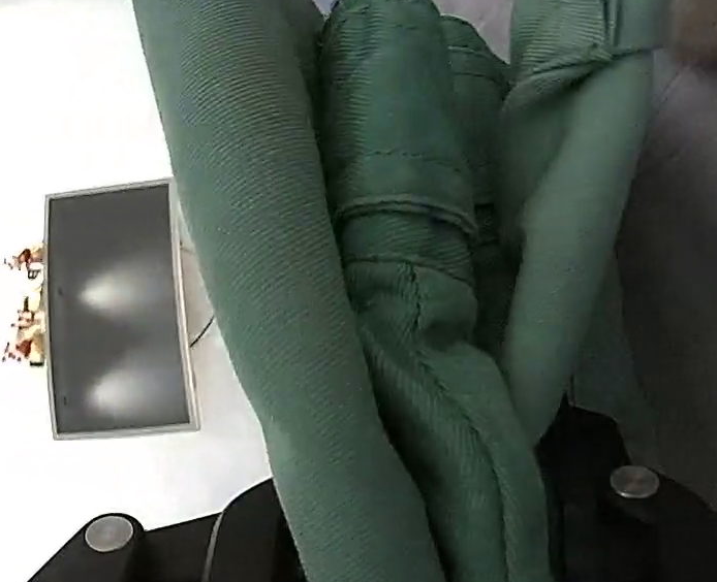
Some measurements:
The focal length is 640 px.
### point (673, 421) further from lens than point (133, 180)
no

### point (175, 247) further from lens than point (407, 124)
yes

### point (211, 56) further from lens than point (236, 399)
no

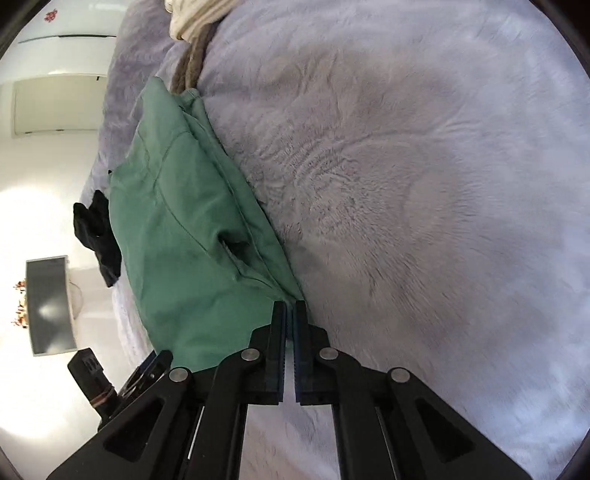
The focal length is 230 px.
### point (397, 258) further from lens than point (238, 124)
no

### point (268, 141) further from lens than point (372, 216)
yes

